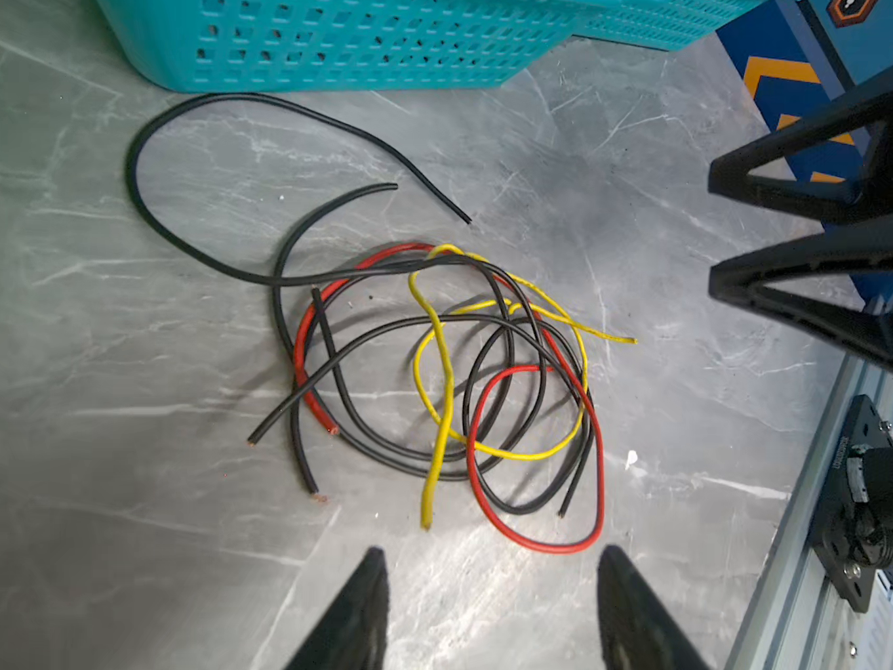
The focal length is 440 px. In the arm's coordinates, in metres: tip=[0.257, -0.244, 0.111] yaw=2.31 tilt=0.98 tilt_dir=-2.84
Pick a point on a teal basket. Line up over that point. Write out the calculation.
Teal basket: at (303, 12)
Spot straight below the gripper: (367, 546)
Offset right in the picture: about -0.058 m
Offset up in the picture: about 0.162 m
Picture right, in the arm's axes = (cos(yaw), sin(yaw)) = (cos(2.31), sin(2.31)) = (-0.674, 0.739)
Picture up, in the arm's axes = (-sin(yaw), cos(yaw)) = (-0.739, -0.674)
Move = offset right * picture right + offset up * picture up = -0.058 * (-0.674, 0.739) + 0.162 * (-0.739, -0.674) = (-0.081, -0.152) m
Goal = tip + move = (0.257, -0.244) + (-0.081, -0.152) = (0.176, -0.396) m
Length of the move = sqrt((-0.081)^2 + (-0.152)^2) = 0.172 m
Lined up already (within 0.02 m)? 0.172 >= 0.02, so no
